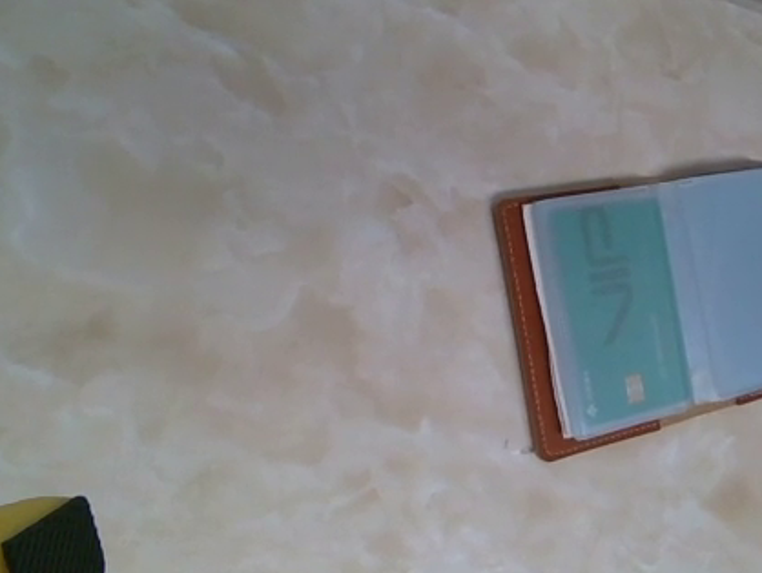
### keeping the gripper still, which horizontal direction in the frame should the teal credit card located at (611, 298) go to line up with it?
left

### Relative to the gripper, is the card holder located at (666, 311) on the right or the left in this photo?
right

